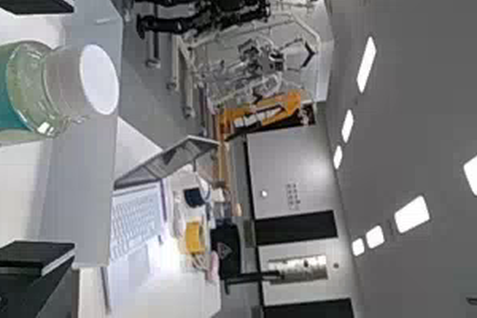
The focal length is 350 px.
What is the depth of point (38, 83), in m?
0.172
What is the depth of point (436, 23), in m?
3.320
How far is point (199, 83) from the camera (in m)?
4.912
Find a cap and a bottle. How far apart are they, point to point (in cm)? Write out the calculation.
Cap: at (81, 78), depth ≈ 17.4 cm
Bottle: at (27, 89), depth ≈ 17.0 cm
Gap across the image ≈ 2.6 cm
Depth gap = 17.4 - 17.0 = 0.4 cm
Distance = sqrt(gap across the image^2 + depth gap^2) = sqrt(2.6^2 + 0.4^2) = 2.6 cm
